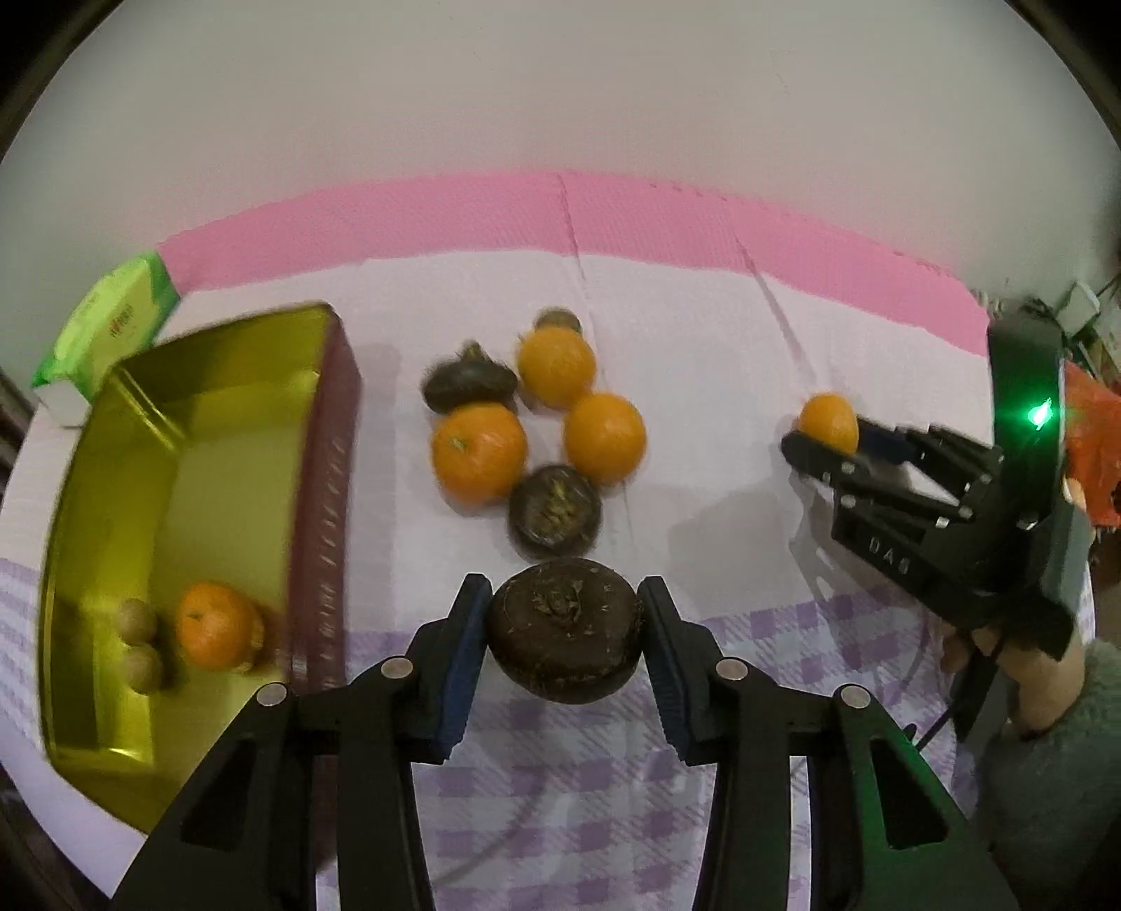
| the dark brown fruit @ 566,621 width across (cm) | 3.9 |
| depth to the dark brown fruit @ 566,621 (cm) | 10.2 |
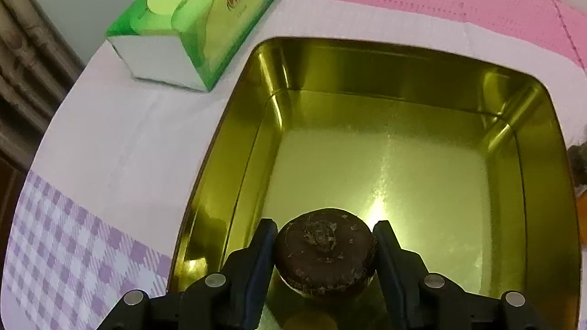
| depth to the green tissue pack @ 183,30 (cm) | 15.1 |
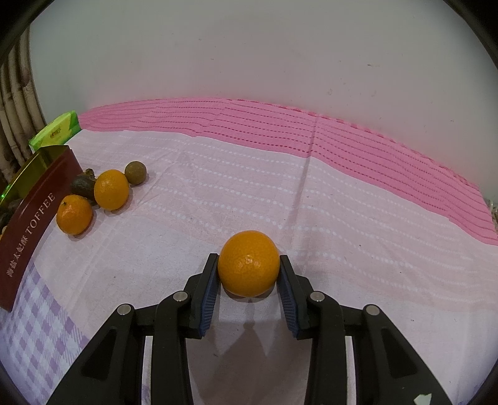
| depth to the orange @ 249,259 (cm) | 9.7 |
